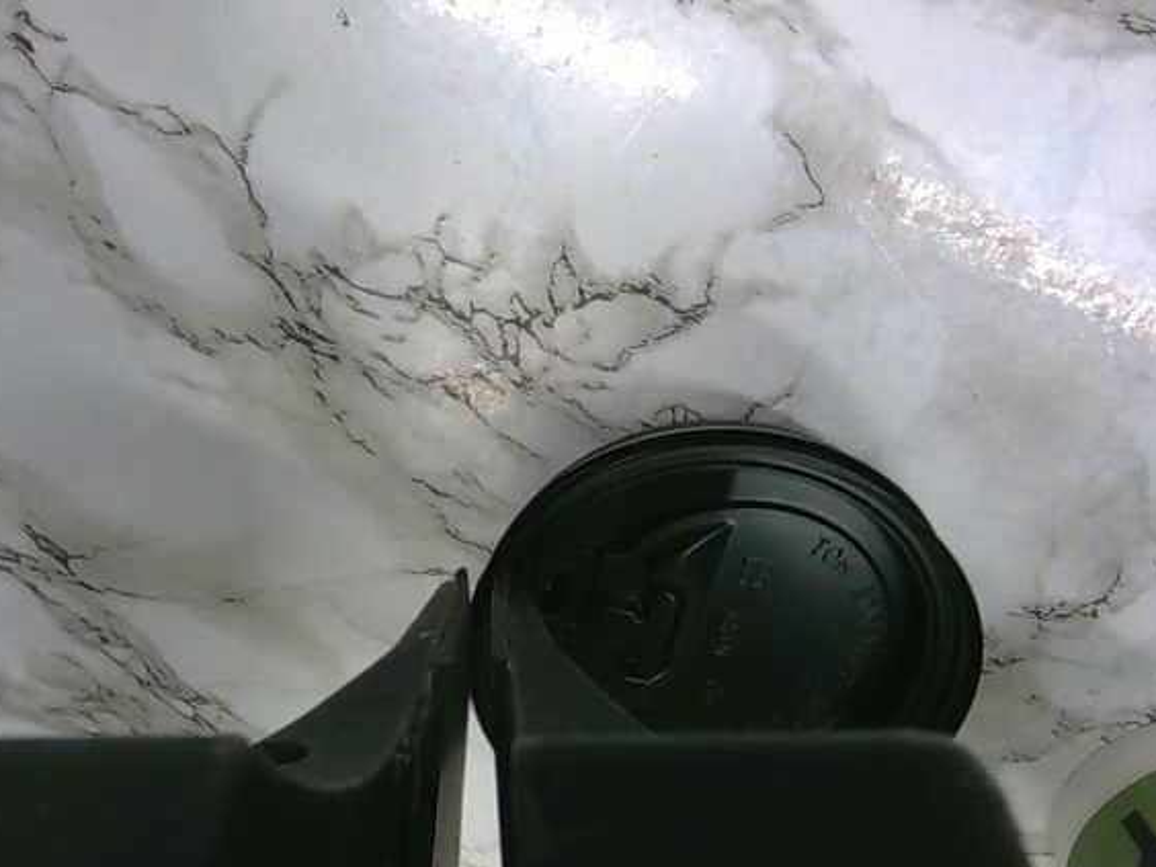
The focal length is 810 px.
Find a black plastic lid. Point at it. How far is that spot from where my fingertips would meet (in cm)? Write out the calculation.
Where the fingertips would meet: pixel (482, 602), depth: about 14.9 cm
Black plastic lid: pixel (736, 579), depth: about 16.2 cm
Ahead = object depth - fingertip depth = 16.2 - 14.9 = 1.3 cm
Right of the fingertips: about 5.1 cm
Down from the fingertips: about -0.3 cm
Total distance = sqrt(ahead^2 + right^2 + down^2) = sqrt(1.3^2 + 5.1^2 + (-0.3)^2) = 5.3 cm
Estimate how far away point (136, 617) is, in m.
0.205
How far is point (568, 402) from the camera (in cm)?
16.6
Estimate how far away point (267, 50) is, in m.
0.150
